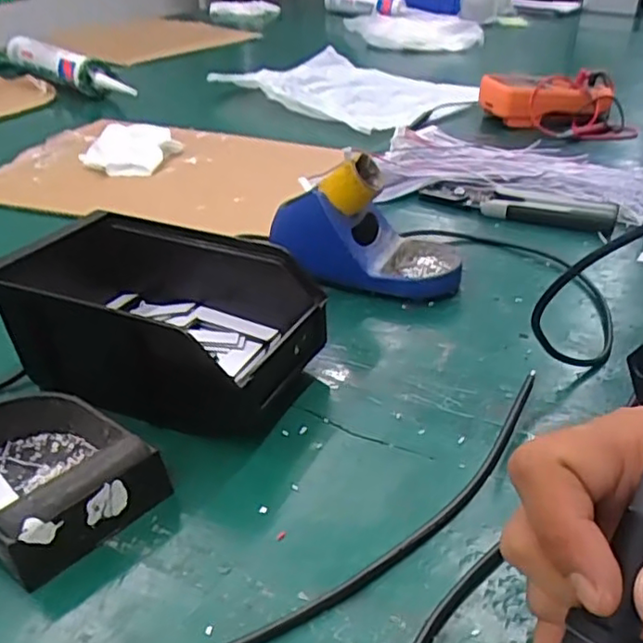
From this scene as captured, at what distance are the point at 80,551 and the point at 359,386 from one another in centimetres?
18.1

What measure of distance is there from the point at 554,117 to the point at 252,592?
79.2 cm

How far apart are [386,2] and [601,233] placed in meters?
0.972

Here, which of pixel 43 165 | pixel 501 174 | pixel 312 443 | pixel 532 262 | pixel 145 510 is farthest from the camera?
pixel 43 165

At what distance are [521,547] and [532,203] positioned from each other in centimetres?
49.3

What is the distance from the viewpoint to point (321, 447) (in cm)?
35.0

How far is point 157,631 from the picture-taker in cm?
25.8

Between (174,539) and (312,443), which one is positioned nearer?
(174,539)

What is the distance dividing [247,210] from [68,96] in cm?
46.0

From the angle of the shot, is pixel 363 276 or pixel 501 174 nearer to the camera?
pixel 363 276

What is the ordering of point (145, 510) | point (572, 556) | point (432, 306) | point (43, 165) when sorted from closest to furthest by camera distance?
point (572, 556), point (145, 510), point (432, 306), point (43, 165)

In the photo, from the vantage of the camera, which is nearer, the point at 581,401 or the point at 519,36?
the point at 581,401

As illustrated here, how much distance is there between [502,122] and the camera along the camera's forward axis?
0.853m

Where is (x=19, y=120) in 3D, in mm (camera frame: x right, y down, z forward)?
(-367, -242, 863)

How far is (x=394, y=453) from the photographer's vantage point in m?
0.342

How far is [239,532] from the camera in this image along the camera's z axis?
0.301 meters

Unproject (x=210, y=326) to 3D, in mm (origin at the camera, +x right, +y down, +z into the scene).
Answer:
(-70, 5, 419)

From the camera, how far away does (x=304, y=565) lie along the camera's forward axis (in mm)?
282

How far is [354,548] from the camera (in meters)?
0.288

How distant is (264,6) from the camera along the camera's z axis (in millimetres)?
1398

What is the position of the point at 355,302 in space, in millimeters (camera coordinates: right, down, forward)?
(28, -14, 487)

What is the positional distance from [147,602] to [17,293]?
0.181m

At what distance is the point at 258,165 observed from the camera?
0.712m
